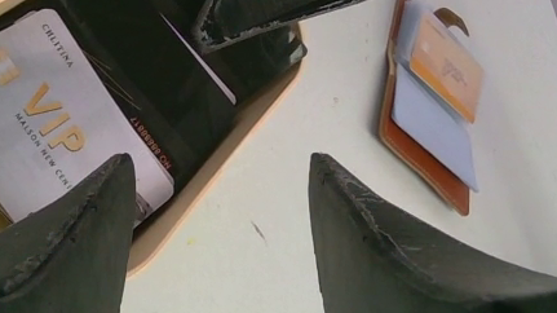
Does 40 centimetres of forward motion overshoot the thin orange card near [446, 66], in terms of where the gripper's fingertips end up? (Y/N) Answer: Y
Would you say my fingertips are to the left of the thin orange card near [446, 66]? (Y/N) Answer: Y
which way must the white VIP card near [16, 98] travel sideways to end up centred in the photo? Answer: right
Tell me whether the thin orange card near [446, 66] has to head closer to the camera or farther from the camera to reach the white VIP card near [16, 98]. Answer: closer
